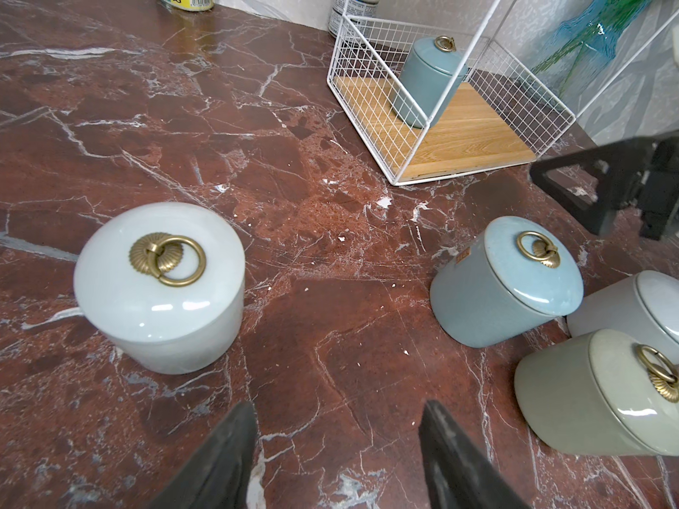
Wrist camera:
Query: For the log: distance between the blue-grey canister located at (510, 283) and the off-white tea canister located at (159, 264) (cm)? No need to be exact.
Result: Best guess: 21 centimetres.
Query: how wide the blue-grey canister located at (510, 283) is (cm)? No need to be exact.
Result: 8 centimetres
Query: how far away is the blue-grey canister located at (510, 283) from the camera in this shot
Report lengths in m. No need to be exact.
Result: About 0.20 metres from the camera.
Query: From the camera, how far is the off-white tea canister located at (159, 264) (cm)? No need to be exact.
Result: About 13 centimetres from the camera.
